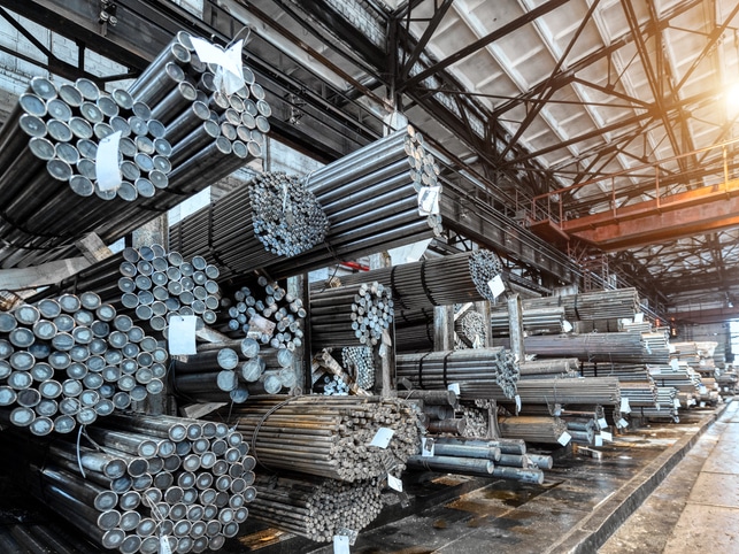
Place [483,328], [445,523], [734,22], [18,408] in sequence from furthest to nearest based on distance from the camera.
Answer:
[734,22]
[483,328]
[445,523]
[18,408]

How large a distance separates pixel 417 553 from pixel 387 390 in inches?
59.3

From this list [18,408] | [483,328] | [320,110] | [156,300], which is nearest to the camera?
[18,408]

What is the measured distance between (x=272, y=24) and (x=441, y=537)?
511cm

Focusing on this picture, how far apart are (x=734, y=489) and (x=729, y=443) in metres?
4.41

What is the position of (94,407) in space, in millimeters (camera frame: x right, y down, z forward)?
(-1156, 548, 2014)

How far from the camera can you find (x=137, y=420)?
87.8 inches

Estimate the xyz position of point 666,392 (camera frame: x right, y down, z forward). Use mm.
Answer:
(6591, 2568, 10864)

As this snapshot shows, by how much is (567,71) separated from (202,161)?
8003mm

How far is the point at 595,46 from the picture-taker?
27.4ft

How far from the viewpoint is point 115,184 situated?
170cm

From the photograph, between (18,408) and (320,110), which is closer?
(18,408)

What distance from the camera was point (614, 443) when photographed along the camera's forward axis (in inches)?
348

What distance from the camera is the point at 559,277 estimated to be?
11.9 m

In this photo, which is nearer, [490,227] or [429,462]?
[429,462]

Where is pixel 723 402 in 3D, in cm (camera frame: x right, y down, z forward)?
(1356, 482, 1876)

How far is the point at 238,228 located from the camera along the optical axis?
2.96 meters

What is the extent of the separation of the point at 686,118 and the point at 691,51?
1.45 meters

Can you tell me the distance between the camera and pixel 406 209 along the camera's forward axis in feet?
9.26

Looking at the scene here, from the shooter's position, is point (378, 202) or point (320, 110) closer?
point (378, 202)

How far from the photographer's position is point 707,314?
29.8 metres

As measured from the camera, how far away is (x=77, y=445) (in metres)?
1.95

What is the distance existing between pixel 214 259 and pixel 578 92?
8652mm
